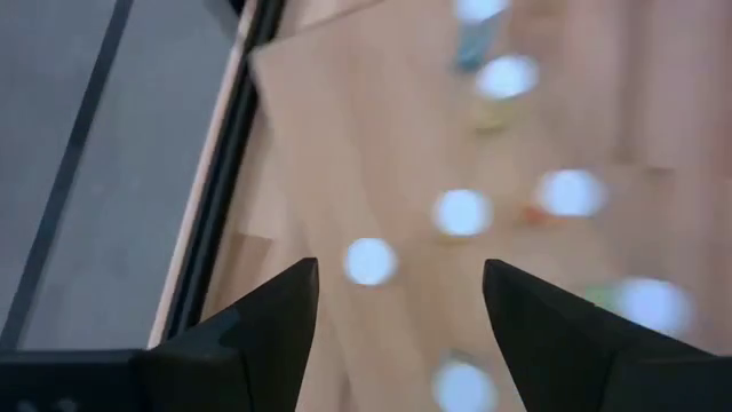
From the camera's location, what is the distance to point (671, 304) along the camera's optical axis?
179 millimetres

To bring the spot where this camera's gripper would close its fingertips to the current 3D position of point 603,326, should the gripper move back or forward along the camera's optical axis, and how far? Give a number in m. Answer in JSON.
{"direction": "back", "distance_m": 0.045}

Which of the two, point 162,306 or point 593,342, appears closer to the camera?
point 593,342

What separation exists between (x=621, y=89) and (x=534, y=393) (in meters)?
0.319

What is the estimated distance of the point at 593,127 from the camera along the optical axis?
0.998 feet

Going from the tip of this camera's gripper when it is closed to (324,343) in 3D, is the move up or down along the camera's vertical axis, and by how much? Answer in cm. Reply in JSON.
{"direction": "down", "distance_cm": 8.9}

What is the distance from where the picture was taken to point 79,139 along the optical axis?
127.7 centimetres

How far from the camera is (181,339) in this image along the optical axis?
62 mm

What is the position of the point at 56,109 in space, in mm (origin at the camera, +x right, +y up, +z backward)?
(-1125, 360, -1319)

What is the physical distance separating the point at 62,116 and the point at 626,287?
170.6 cm

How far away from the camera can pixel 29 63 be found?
4.502 feet

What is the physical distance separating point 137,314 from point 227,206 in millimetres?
1008

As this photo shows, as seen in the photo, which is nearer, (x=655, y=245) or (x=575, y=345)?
(x=575, y=345)

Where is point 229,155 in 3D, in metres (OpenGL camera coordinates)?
(-0.122, 0.047, -0.321)

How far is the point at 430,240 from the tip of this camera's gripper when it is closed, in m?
0.155

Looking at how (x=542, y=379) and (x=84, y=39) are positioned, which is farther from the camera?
(x=84, y=39)

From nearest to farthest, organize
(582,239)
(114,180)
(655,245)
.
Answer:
(582,239)
(655,245)
(114,180)

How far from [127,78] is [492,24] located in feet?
4.485

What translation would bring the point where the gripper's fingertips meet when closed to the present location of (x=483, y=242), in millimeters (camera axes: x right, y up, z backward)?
(69, -4, -147)

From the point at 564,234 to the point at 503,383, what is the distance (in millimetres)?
107

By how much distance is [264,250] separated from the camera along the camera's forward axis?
0.320 metres

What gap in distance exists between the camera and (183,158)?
3.788 ft

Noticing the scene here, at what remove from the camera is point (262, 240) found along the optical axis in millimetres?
322

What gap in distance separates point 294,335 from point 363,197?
195 millimetres

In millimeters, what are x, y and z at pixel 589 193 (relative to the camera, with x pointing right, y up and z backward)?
(117, 8, -195)

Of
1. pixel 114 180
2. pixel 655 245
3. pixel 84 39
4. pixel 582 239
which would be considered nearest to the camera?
pixel 582 239

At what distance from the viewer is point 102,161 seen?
1.190 m
